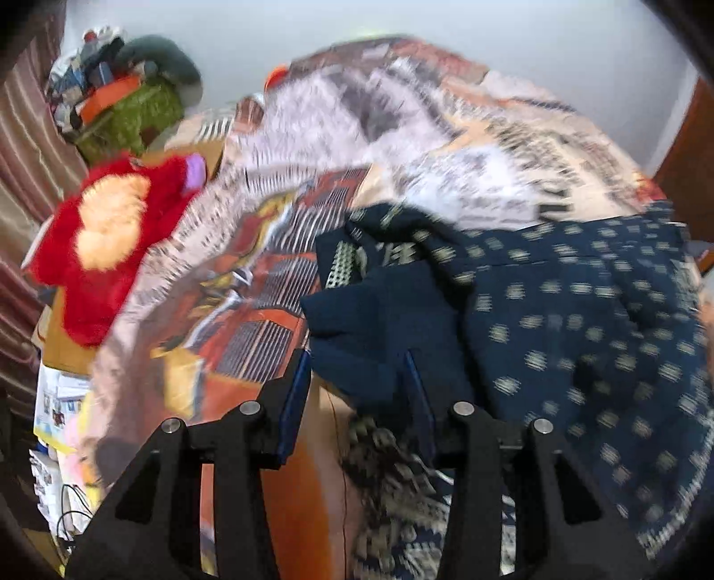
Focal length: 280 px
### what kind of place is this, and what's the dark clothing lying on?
it looks like a bedroom, with the clothing lying on a bed with a printed cover.

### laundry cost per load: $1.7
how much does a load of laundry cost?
a load of laundry costs $1.7.

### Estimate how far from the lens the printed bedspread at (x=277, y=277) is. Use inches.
7.8in

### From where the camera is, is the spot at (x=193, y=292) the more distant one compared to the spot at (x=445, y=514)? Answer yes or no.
yes

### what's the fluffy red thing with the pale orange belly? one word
toy

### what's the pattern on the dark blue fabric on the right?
small pale spots in rows

